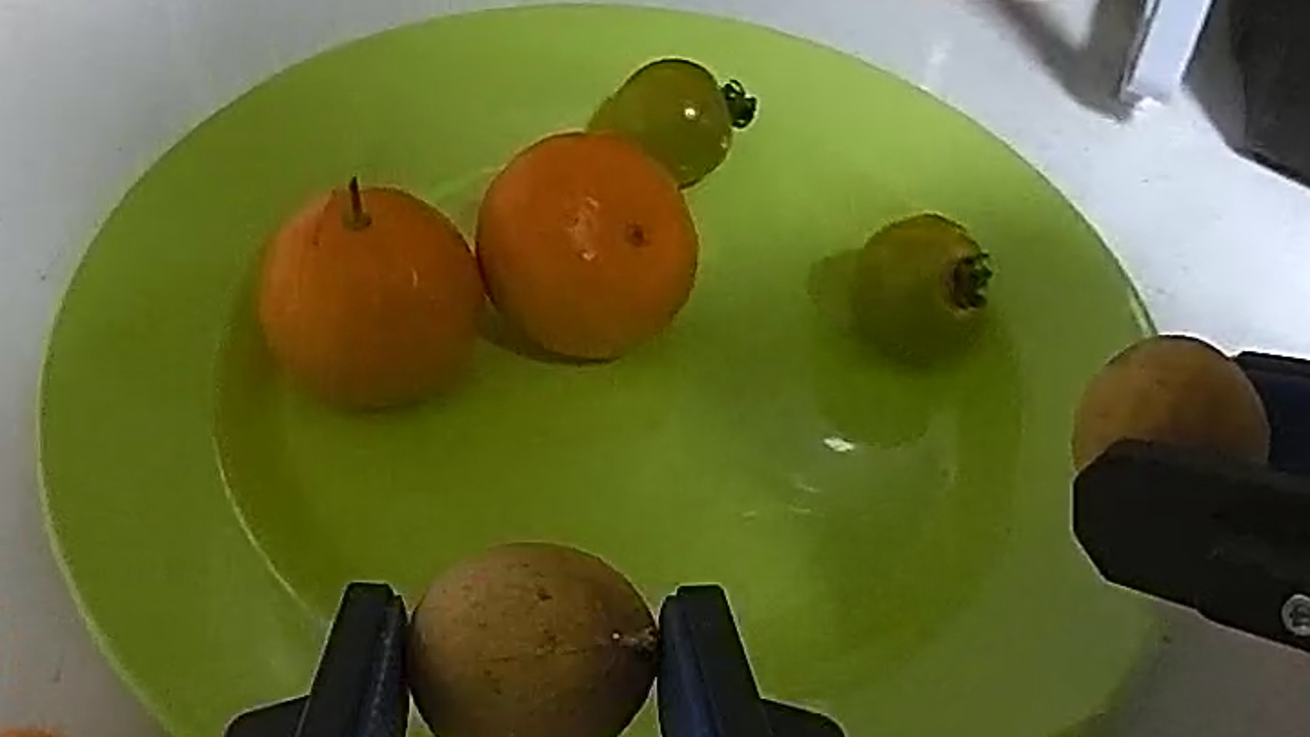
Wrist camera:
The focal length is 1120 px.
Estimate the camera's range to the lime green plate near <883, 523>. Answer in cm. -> approximately 19.6 centimeters
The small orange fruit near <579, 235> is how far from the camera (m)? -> approximately 0.201 meters
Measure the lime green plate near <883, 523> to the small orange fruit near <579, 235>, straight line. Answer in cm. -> approximately 7.7 centimeters
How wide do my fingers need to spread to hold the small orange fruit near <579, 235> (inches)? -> approximately 1.6 inches
